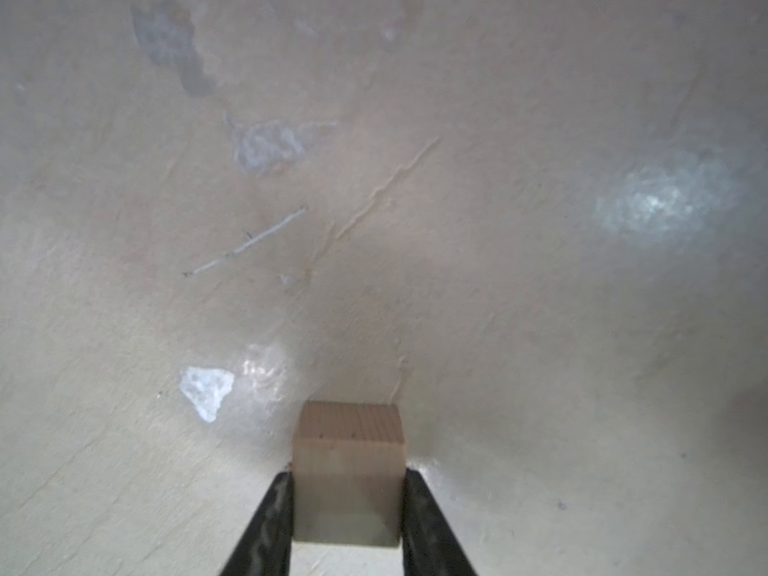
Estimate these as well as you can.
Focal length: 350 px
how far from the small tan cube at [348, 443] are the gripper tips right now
1.7 cm
